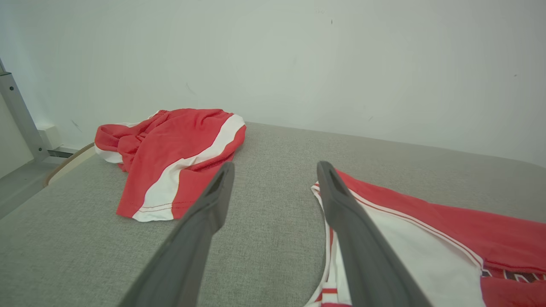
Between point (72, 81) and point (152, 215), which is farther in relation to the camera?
point (72, 81)

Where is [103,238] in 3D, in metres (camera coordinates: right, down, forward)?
(-0.179, 0.079, 0.206)

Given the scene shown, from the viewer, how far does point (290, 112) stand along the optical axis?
0.667 m

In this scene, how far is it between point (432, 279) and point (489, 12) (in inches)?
28.04

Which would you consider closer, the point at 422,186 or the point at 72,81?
the point at 422,186

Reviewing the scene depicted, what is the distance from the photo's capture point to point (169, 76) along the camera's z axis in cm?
63.7

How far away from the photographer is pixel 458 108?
24.12 inches

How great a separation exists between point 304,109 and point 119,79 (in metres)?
0.615

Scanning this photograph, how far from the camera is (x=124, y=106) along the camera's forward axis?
0.700 m

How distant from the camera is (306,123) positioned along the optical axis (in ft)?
2.223

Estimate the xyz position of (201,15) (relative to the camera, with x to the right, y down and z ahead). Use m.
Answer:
(-0.201, -0.408, 0.551)

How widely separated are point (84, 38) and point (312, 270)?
34.94 inches

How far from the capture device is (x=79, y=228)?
0.214 m

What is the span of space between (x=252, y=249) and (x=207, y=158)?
0.519 ft

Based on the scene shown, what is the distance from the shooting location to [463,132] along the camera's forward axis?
64.6cm

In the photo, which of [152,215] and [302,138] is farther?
[302,138]

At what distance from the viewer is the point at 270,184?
0.288 m

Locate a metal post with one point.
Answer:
(17,115)
